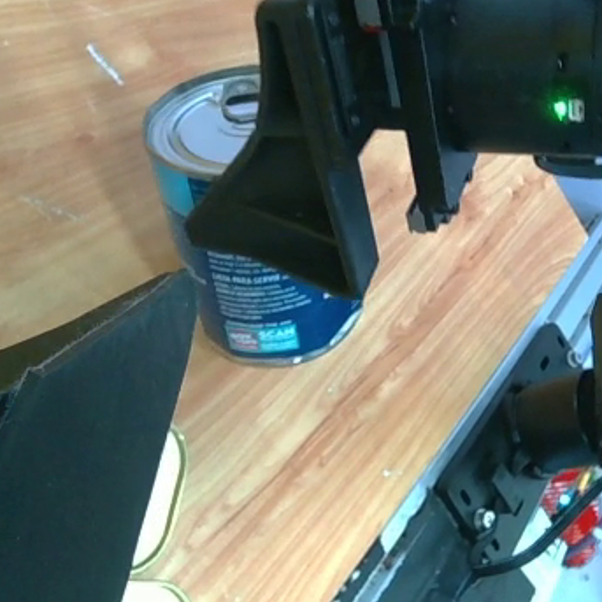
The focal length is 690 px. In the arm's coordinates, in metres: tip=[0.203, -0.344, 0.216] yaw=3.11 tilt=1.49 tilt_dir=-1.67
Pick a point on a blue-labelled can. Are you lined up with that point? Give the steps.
Blue-labelled can: at (269, 318)
Spot straight below the gripper: (52, 462)
Error right in the image: about 0.048 m
Error up in the image: about 0.057 m
Image right, in the arm's axes = (cos(yaw), sin(yaw)) = (cos(3.11), sin(3.11)) = (-1.000, 0.032)
Image up, in the arm's axes = (-sin(yaw), cos(yaw)) = (-0.032, -1.000)
Move = error right * image right + error up * image up = 0.048 * (-1.000, 0.032) + 0.057 * (-0.032, -1.000) = (-0.050, -0.055) m
Goal = tip + move = (0.203, -0.344) + (-0.050, -0.055) = (0.153, -0.399) m
Distance to move = sqrt((-0.050)^2 + (-0.055)^2) = 0.074 m
Lined up (within 0.02 m)? 0.074 >= 0.02, so no
